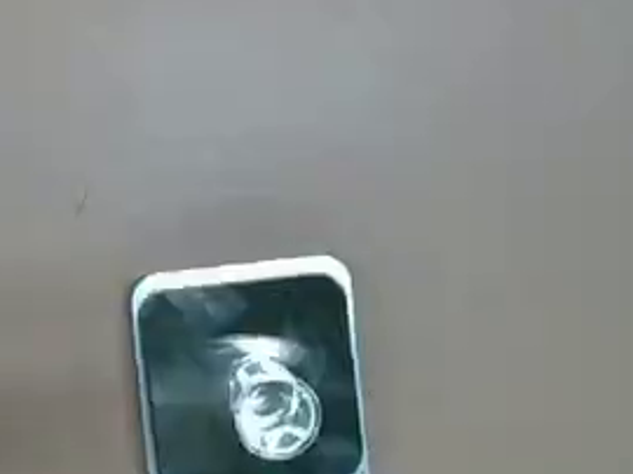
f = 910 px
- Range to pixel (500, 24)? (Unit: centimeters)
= 64.9
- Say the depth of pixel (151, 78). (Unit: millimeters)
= 599
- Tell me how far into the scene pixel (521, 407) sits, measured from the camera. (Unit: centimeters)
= 67.3
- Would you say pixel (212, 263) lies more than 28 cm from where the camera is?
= Yes
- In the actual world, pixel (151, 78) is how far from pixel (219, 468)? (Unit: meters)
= 0.262
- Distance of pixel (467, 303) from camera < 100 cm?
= Yes
